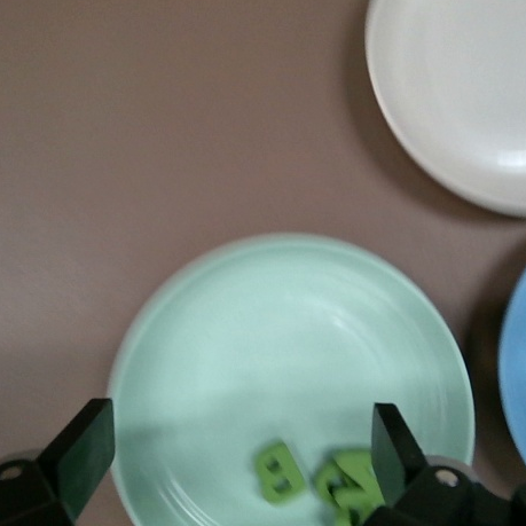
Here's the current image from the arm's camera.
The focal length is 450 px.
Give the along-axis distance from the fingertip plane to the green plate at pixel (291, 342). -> Approx. 8.5 cm.
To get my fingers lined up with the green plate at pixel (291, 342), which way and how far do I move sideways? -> I'd say 2.1 cm to the right.
